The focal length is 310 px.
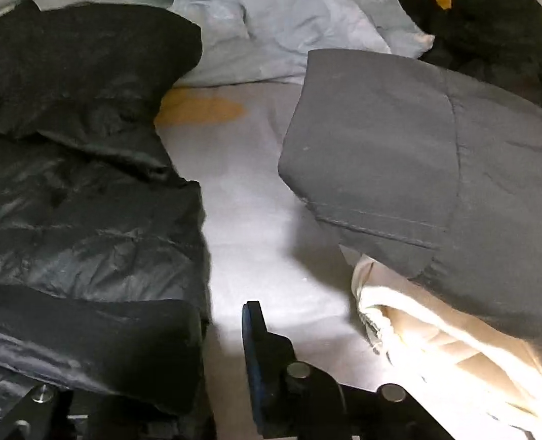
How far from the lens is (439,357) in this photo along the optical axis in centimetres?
16.4

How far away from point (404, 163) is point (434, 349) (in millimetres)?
124

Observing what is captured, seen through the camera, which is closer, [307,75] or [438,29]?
[307,75]

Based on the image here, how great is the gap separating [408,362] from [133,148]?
0.775 feet

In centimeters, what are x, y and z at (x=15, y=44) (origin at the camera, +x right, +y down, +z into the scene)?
(-27.3, -20.6, 21.9)

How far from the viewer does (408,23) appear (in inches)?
19.92

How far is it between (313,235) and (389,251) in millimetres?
113

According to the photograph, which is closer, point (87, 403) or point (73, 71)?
point (87, 403)

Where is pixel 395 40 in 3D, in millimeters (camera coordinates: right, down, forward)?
(212, -284, 414)

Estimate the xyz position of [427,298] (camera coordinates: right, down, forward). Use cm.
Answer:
(7.3, 3.4, 12.7)

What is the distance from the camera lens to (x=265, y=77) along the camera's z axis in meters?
0.39

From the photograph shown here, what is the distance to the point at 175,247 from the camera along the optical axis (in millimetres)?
177

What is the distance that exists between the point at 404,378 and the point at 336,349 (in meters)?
0.05

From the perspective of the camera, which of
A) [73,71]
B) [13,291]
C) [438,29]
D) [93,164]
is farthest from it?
[438,29]

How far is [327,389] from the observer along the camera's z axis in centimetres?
7.6

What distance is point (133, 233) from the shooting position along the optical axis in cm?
17.6

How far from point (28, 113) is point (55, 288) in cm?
22.1

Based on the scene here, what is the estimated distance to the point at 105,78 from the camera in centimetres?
24.0

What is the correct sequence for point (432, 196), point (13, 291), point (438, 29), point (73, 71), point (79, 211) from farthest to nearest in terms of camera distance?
1. point (438, 29)
2. point (73, 71)
3. point (79, 211)
4. point (13, 291)
5. point (432, 196)

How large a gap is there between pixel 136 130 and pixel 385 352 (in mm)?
234

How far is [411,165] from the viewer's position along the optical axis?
0.11 metres

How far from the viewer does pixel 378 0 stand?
51.2 centimetres
